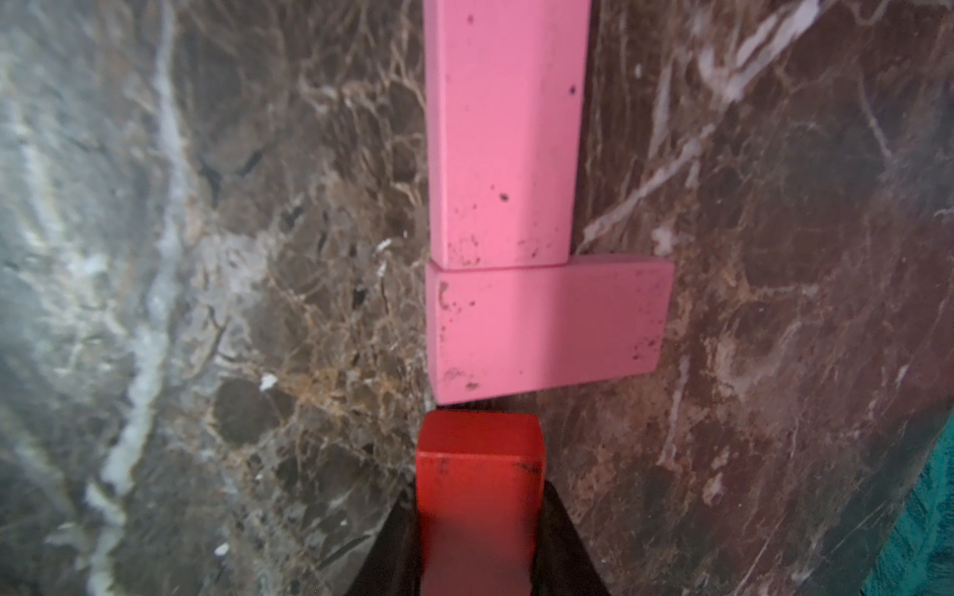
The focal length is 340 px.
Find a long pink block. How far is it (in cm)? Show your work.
Position in the image: (524, 330)
Edge pixels: (548, 267), (554, 386)
Size in pixels = √((554 − 548)² + (386 − 267)²) = 119 px
True size ≈ 2.8 cm
Distance = focal length × true size ÷ size in pixels = 340 × 2.8 ÷ 119 = 8.0 cm
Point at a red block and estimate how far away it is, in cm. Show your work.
Position in the image: (482, 454)
Edge pixels: (417, 503), (541, 503)
Size in pixels = 541 − 417 = 124 px
True size ≈ 2.9 cm
Distance = focal length × true size ÷ size in pixels = 340 × 2.9 ÷ 124 = 8.0 cm
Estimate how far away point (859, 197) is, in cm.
11.7
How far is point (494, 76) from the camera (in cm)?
6.1
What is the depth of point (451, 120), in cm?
6.1
